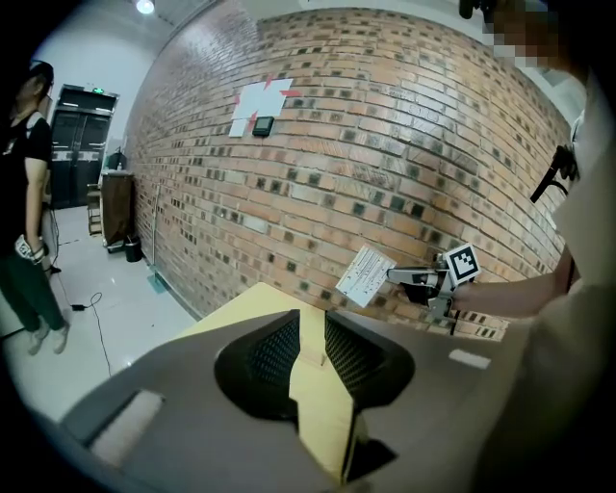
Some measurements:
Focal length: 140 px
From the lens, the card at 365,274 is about 33 cm away.
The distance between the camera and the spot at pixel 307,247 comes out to 56 cm.
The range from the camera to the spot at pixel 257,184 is 58 cm.
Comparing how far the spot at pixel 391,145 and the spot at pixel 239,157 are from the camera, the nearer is the spot at pixel 391,145.
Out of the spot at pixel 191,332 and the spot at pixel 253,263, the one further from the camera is the spot at pixel 253,263.
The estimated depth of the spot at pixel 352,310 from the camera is 56 cm.
